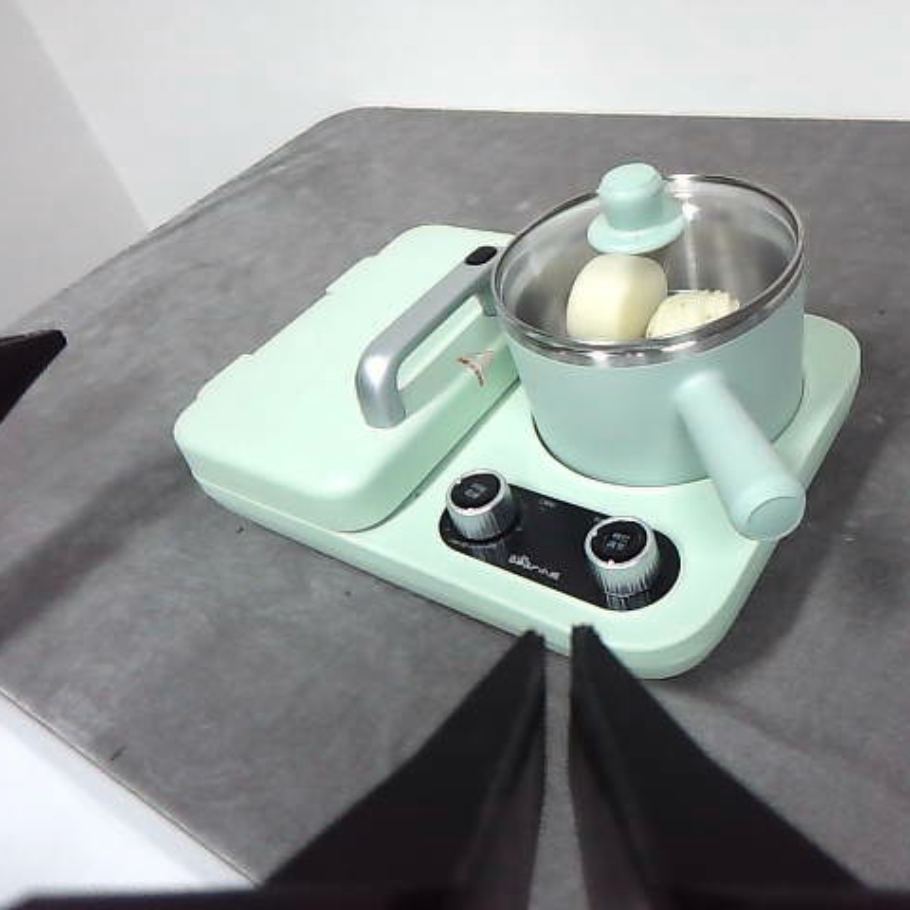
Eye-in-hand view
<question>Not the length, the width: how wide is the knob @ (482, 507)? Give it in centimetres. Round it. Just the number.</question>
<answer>3</answer>
